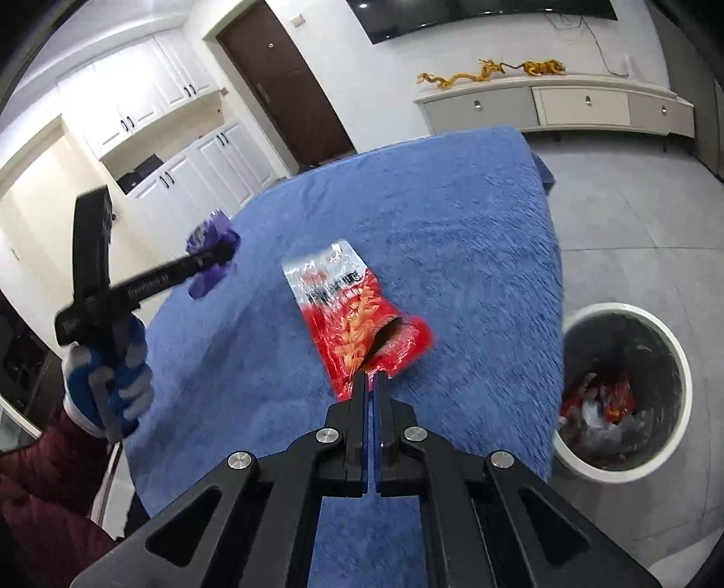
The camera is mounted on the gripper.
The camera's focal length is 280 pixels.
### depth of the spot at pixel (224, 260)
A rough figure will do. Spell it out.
twenty-three centimetres

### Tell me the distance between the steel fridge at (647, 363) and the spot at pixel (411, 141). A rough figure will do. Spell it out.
not visible

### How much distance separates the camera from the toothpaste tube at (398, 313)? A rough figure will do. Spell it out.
toothpaste tube not found

